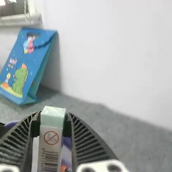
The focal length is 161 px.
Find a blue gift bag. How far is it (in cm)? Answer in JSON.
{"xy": [25, 68], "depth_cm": 54.2}
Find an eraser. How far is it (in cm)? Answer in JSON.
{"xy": [50, 137], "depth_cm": 11.8}
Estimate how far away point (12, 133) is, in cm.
9.8
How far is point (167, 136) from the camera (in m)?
0.376
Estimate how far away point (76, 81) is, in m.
0.541
